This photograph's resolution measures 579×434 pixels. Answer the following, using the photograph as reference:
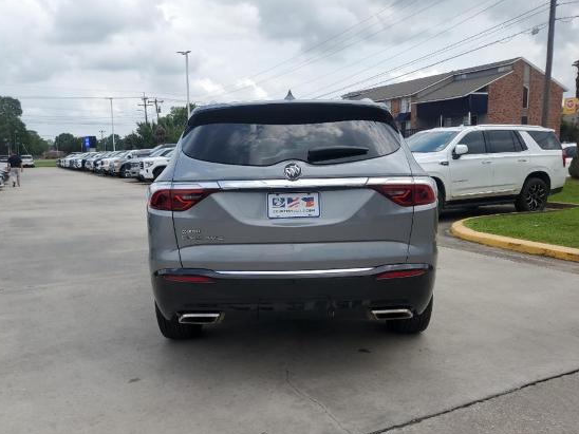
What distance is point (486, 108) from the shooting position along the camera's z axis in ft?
142

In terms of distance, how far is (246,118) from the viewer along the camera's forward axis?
3717mm

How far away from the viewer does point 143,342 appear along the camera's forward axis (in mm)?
4361

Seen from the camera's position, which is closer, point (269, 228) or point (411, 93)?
point (269, 228)

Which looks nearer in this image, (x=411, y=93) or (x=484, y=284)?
(x=484, y=284)

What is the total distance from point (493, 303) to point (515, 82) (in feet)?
146

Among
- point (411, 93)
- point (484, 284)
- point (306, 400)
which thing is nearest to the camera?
point (306, 400)

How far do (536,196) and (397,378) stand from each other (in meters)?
9.29

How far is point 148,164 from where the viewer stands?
24.2 metres

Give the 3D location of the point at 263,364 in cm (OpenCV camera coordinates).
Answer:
(-18, 102, 387)

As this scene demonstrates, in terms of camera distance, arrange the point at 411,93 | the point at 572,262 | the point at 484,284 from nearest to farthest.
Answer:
the point at 484,284 → the point at 572,262 → the point at 411,93

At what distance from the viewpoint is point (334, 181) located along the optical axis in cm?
338

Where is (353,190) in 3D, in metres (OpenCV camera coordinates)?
(0.39, -0.16, 3.41)

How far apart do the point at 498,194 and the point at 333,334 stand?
791cm

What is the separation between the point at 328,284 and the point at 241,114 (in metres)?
1.28

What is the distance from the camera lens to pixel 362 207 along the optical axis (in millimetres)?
3394

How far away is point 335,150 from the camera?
3.50 metres

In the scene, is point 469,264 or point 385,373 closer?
point 385,373

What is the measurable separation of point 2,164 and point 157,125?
42.4 meters

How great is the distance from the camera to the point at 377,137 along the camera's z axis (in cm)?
370

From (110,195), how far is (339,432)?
17357mm

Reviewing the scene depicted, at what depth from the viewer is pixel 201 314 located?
352cm

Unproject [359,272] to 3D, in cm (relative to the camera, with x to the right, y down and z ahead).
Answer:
(42, 33, 336)
